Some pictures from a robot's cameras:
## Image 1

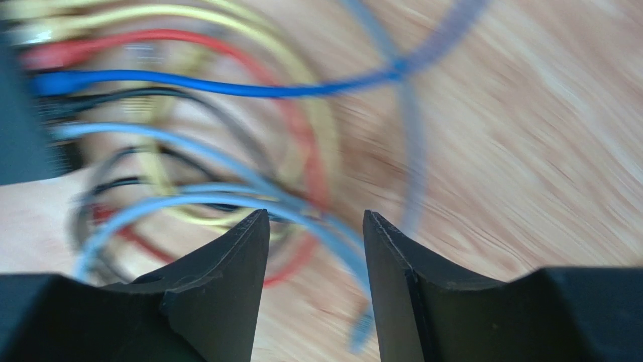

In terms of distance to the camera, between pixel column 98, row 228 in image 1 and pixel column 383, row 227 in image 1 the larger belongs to pixel column 98, row 228 in image 1.
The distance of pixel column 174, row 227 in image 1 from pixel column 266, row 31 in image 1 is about 6.3in.
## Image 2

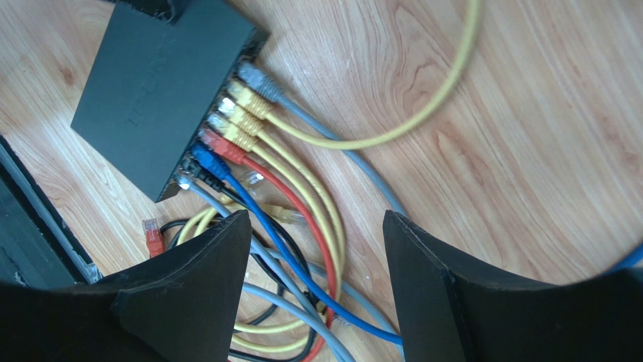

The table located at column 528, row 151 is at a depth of 8.0in.
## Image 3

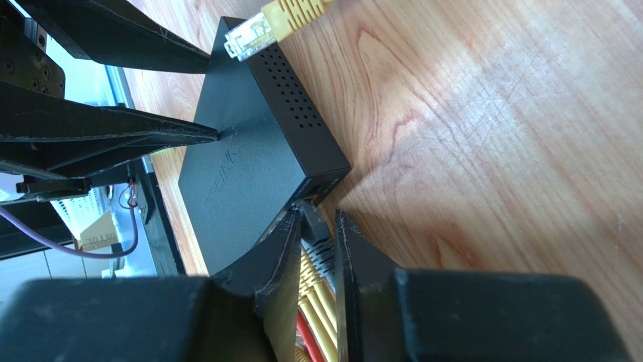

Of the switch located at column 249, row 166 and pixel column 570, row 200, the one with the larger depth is the switch located at column 249, row 166.
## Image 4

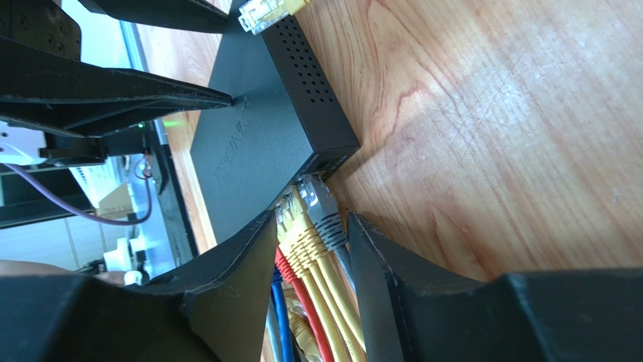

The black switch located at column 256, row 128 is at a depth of 6.6in.
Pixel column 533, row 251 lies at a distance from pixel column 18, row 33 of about 8.0in.
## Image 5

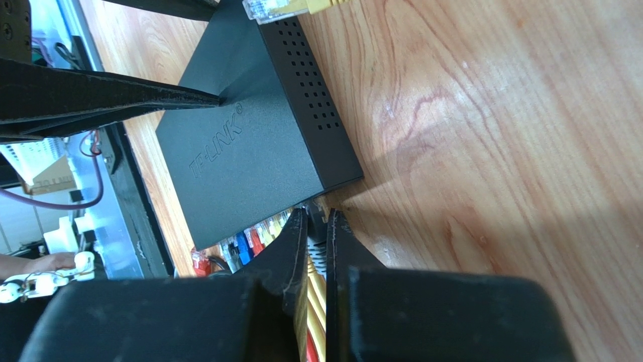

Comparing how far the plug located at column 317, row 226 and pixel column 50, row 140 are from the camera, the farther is pixel column 50, row 140.
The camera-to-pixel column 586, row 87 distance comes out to 3.2in.
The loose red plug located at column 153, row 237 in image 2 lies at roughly 11.9in from the camera.
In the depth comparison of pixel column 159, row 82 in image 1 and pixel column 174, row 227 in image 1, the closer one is pixel column 159, row 82 in image 1.
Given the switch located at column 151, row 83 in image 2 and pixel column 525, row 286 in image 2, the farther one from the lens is the switch located at column 151, row 83 in image 2.
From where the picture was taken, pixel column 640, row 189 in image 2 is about 7.6in away.
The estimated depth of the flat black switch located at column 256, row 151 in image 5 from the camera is 6.0in.
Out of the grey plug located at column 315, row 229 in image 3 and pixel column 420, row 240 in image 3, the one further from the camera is the grey plug located at column 315, row 229 in image 3.
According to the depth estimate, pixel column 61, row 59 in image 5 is 20.6in from the camera.
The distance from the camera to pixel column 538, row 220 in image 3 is 3.5in.
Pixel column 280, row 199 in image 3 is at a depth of 5.8in.
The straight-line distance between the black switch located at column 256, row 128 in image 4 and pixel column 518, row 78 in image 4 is 4.6in.
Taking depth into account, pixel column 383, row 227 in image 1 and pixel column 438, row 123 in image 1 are 4.6in apart.
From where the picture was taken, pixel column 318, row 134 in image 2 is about 9.4in away.
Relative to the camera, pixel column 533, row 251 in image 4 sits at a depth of 3.6in.
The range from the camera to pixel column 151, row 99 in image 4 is 6.1in.
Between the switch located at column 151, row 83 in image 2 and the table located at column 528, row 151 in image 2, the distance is 10.4in.
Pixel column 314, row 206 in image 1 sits 9.2in from the camera.
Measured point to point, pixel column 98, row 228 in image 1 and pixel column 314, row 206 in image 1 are 6.6in apart.
